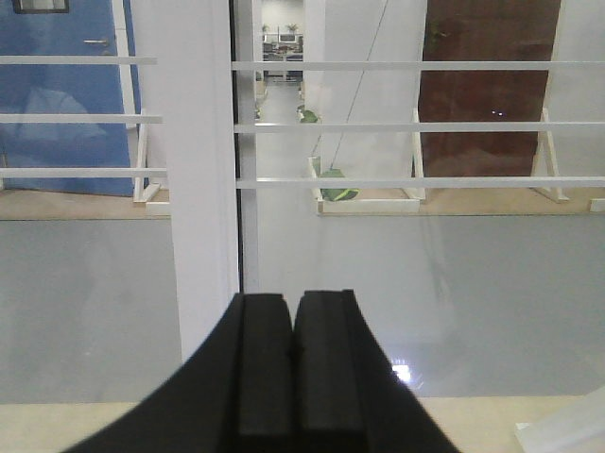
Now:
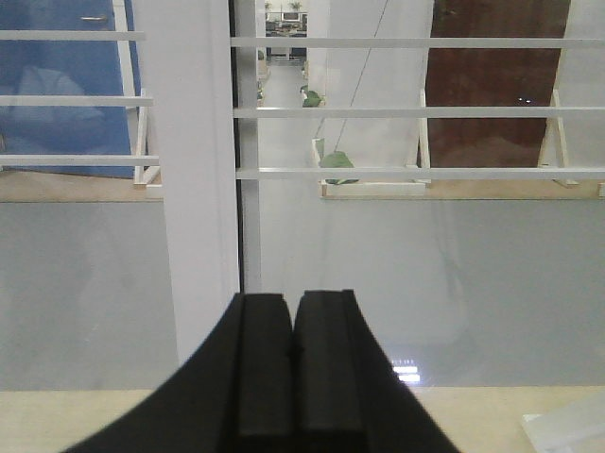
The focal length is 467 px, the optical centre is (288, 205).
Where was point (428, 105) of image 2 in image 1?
[421, 121]
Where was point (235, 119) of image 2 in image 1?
[236, 134]
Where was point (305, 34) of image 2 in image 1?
[301, 56]
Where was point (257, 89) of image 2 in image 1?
[255, 108]
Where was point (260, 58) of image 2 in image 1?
[258, 79]
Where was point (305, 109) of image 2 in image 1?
[302, 125]
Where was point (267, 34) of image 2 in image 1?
[265, 56]
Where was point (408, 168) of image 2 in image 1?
[400, 178]
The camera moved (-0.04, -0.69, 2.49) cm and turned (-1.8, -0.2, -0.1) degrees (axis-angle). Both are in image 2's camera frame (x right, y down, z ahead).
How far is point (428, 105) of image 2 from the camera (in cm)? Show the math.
Same point in image 1: (421, 121)
Lens distortion: small
Corrected for the turn = (421, 121) rotated by (1.8, 0.2, 0.1) degrees = (424, 106)
Disparity in x = 424 - 428 = -4 px, too small to triangulate
Depth ≈ 47.2 cm
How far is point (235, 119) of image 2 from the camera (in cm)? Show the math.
Same point in image 1: (236, 134)
Lens distortion: small
Corrected for the turn = (236, 134) rotated by (1.8, 0.2, 0.1) degrees = (238, 119)
Disparity in x = 238 - 235 = 3 px, too small to triangulate
Depth ≈ 49.3 cm
